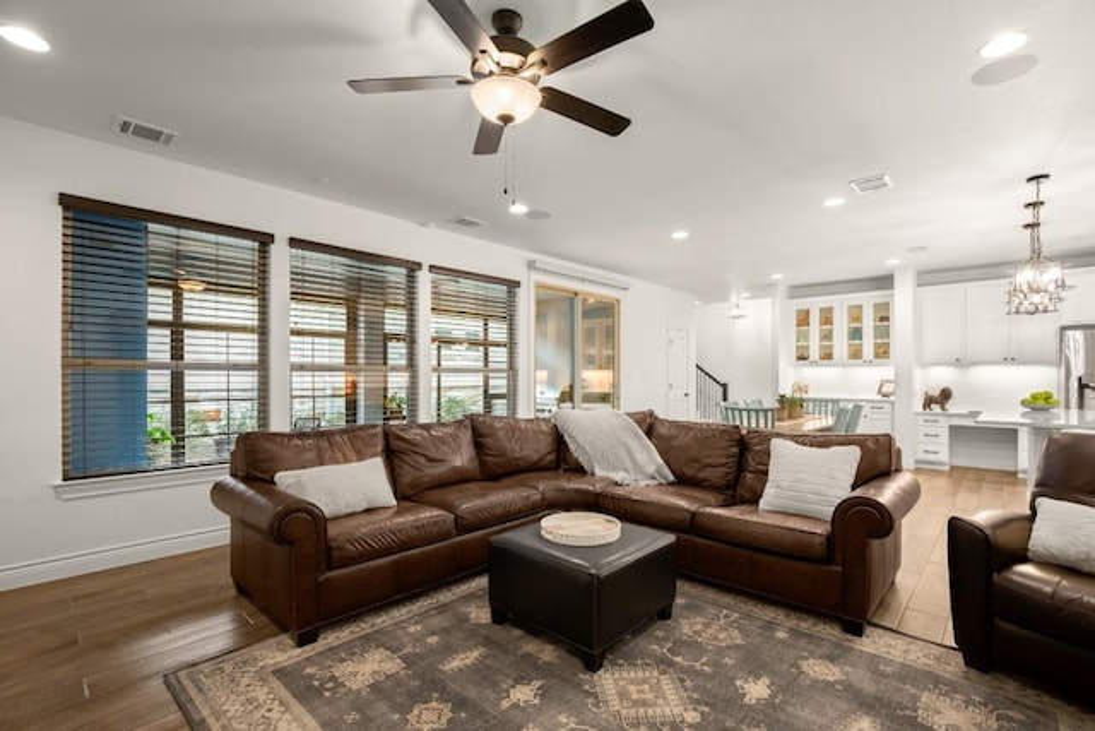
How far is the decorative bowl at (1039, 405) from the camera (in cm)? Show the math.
Edges: (1020, 404), (1058, 406)
Actual span ≈ 34.3 cm
Span in pixels = √((1058 − 1020)² + (406 − 404)²) = 38 px
Focal length ≈ 520 px
Depth = focal length × actual span / span in pixels = 520 × 34.3 / 38 = 469.4 cm
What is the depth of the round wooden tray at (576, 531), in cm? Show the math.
Edges: (539, 528), (622, 528)
Actual span ≈ 39.6 cm
Span in pixels = 622 − 539 = 83 px
Depth = focal length × actual span / span in pixels = 520 × 39.6 / 83 = 248.1 cm
